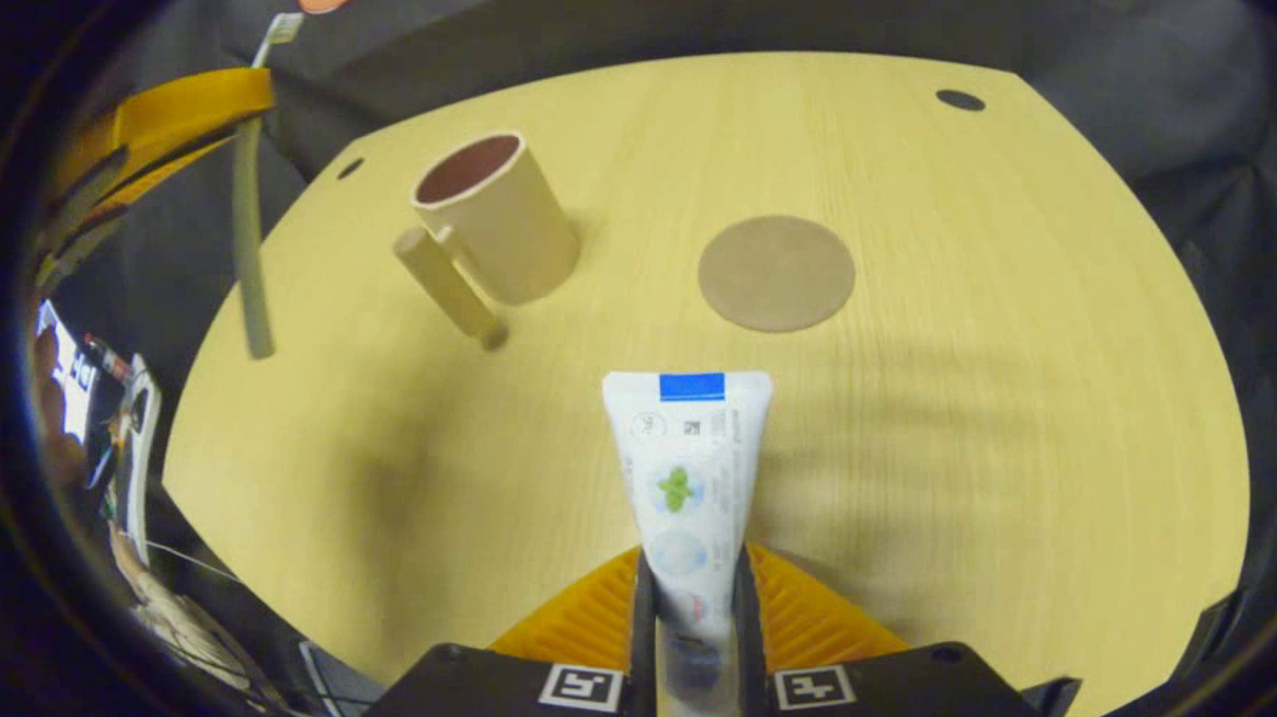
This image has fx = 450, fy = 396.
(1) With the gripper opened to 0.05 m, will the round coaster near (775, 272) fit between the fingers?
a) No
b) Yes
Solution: a
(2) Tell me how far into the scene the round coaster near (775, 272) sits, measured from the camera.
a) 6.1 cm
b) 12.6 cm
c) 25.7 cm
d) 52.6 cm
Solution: c
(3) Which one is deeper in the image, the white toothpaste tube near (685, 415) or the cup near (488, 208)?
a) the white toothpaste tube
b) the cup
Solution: b
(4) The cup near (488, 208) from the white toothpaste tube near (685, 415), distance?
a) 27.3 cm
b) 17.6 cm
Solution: b
